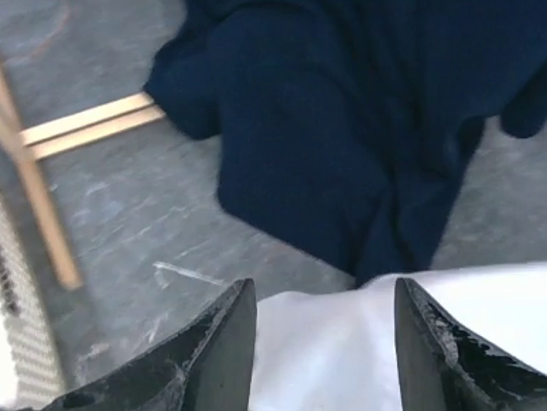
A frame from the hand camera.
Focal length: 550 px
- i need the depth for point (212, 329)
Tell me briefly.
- 10 centimeters or so.
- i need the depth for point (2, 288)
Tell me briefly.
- 39 centimeters or so.
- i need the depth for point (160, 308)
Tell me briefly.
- 50 centimeters or so.
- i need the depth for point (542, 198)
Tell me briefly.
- 57 centimeters or so.
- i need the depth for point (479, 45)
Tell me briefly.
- 38 centimeters or so.
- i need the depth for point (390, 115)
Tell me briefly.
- 53 centimeters or so.
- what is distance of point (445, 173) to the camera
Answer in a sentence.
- It's 51 centimeters away.
